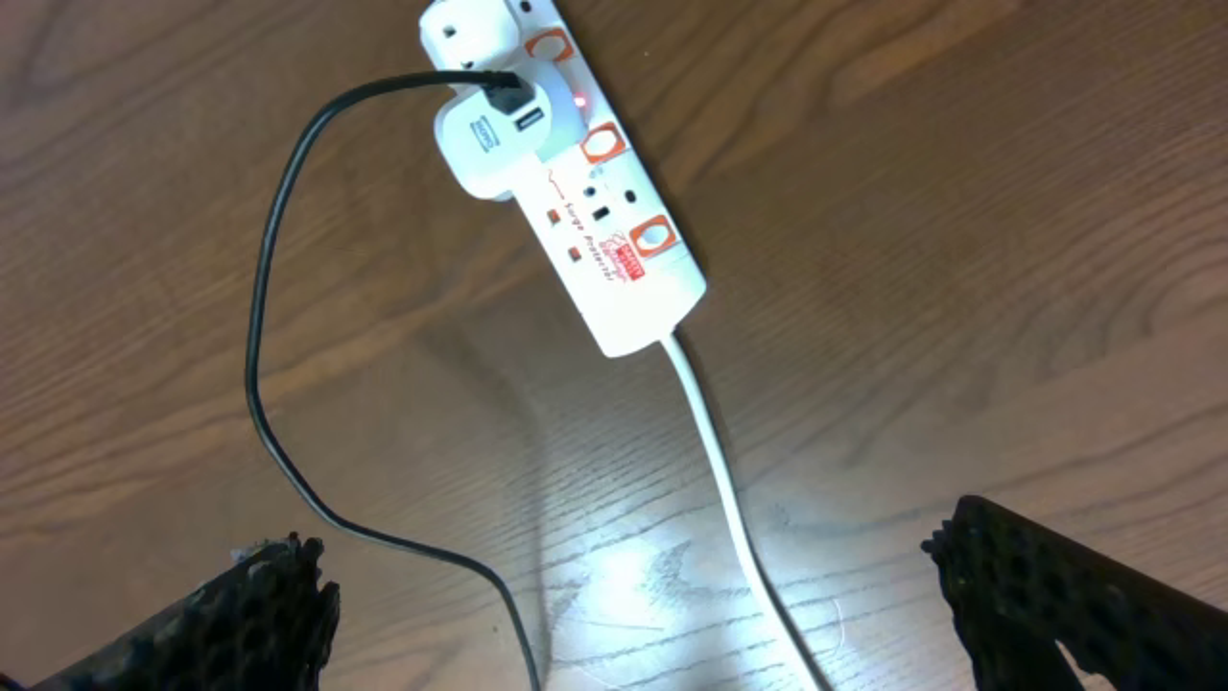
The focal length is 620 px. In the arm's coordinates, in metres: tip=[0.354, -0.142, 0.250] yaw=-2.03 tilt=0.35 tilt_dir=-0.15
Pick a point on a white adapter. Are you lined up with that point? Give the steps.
White adapter: at (543, 154)
Spot straight below the gripper: (661, 361)
Offset right in the image: about -0.055 m
Offset up in the image: about 0.103 m
Image right, in the arm's axes = (cos(yaw), sin(yaw)) = (cos(-2.03), sin(-2.03)) = (-0.443, -0.896)
Image up, in the arm's axes = (-sin(yaw), cos(yaw)) = (0.896, -0.443)
Move = offset right * image right + offset up * image up = -0.055 * (-0.443, -0.896) + 0.103 * (0.896, -0.443) = (0.117, 0.004) m
New position = tip + move = (0.354, -0.142) + (0.117, 0.004) = (0.471, -0.138) m
Distance to move = sqrt(0.117^2 + 0.004^2) = 0.117 m
Lined up (within 0.02 m)? 0.117 >= 0.02, so no
